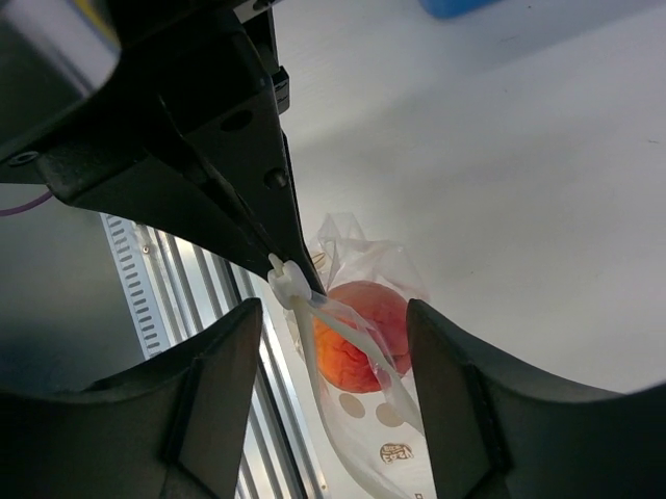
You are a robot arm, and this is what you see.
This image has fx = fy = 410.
In this image, the depth of the spot at (450,348) is roughly 3.7 inches.
The range from the camera to the spot at (86,341) is 19.9 inches.
Seen from the camera, the peach at (341,359) lies at a depth of 8.6 inches.
Of the spot at (465,262) and the spot at (80,372), the more distant from the viewpoint is the spot at (80,372).
Seen from the camera, the spot at (581,390) lies at a depth of 2.7 inches.
The depth of the spot at (399,133) is 15.8 inches.
